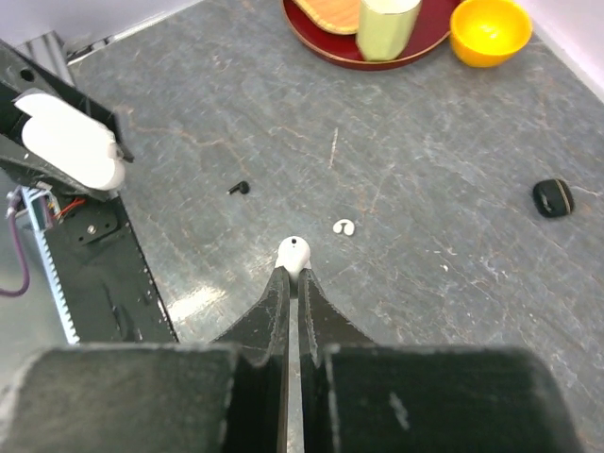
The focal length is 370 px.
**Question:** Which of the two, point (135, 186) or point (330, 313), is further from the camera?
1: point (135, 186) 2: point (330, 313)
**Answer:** 1

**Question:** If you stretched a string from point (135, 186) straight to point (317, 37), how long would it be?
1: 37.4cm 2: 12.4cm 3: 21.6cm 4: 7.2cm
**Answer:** 1

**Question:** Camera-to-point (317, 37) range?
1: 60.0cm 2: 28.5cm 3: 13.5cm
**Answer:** 1

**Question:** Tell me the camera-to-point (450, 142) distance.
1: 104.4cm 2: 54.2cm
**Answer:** 2

